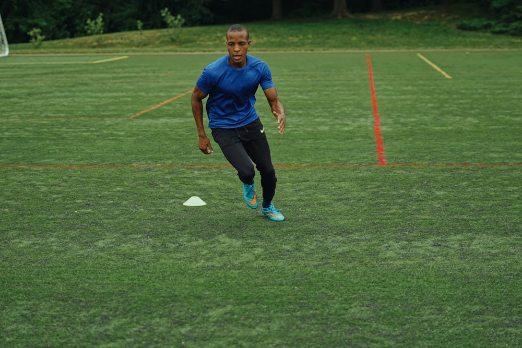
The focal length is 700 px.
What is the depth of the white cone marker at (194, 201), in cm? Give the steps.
Edge pixels: (183, 203), (206, 203)
Real span across the line of sight ≈ 23.8 cm
Apparent span = 206 − 183 = 23 px
Distance = focal length × real span ÷ apparent span = 700 × 23.8 ÷ 23 = 724.3 cm
